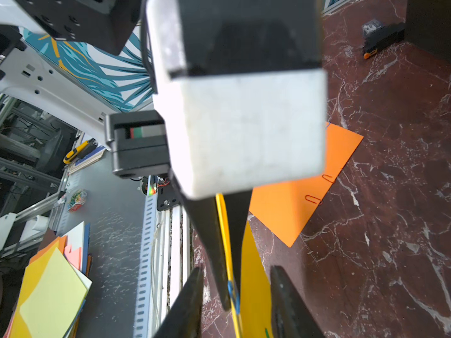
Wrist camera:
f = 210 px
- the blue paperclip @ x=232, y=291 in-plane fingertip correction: Left by 0.1 in and down by 1.0 in
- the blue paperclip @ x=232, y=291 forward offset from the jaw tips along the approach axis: 0.4 in
